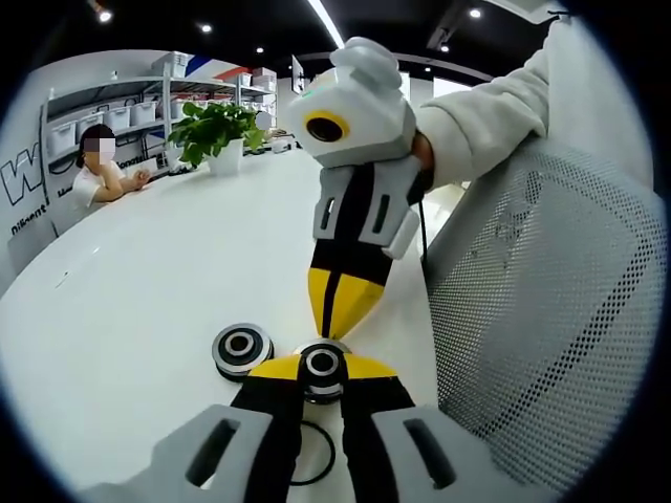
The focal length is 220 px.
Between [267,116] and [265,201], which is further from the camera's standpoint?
[267,116]

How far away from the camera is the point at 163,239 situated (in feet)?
0.976

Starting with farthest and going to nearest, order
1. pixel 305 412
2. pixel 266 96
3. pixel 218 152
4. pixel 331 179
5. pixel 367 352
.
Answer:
1. pixel 266 96
2. pixel 218 152
3. pixel 331 179
4. pixel 367 352
5. pixel 305 412

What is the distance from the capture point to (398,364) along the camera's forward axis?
14.0 centimetres

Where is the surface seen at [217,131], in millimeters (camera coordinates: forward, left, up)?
(589, 381, 418)

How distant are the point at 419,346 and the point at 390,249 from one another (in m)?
0.084

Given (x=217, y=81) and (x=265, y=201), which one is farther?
(x=217, y=81)

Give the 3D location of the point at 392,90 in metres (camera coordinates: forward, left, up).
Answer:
(0.107, -0.039, 0.104)

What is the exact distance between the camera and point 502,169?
173 millimetres

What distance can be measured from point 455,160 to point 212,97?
400.2 cm

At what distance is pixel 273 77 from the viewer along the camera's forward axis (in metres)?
3.380

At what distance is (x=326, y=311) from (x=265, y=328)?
0.057 m

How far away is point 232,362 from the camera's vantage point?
12.0 cm

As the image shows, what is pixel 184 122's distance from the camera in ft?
1.769

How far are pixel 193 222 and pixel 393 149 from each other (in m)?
0.370

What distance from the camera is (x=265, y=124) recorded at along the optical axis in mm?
1973

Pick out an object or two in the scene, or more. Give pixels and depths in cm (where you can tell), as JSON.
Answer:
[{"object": "wheel", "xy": [322, 380], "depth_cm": 11.7}, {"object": "thin black ring", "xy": [332, 456]}, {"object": "mesh chair", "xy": [535, 304]}]

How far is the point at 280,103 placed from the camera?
4694mm
